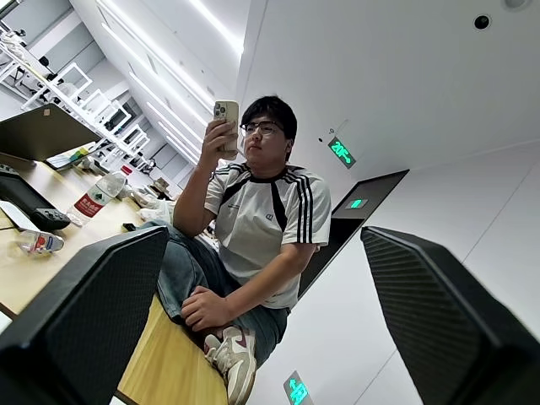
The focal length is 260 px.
Please give distance of pixel x=23, y=245 from pixel x=234, y=382. (Unit: centimeters) A rough figure will do. Answer: The distance from pixel x=23, y=245 to pixel x=234, y=382 is 51 centimetres.
closer to camera: pixel x=23, y=245 or pixel x=279, y=197? Answer: Of pixel x=23, y=245 and pixel x=279, y=197, the lower depth value goes to pixel x=23, y=245.
Say the depth of pixel x=47, y=257. (Unit: centimeters) A rough figure will do. Answer: The camera sees pixel x=47, y=257 at a depth of 51 centimetres.
Depth estimate for pixel x=234, y=382, please. (Unit: centimeters) A rough figure will do. Answer: Seen from the camera, pixel x=234, y=382 lies at a depth of 57 centimetres.
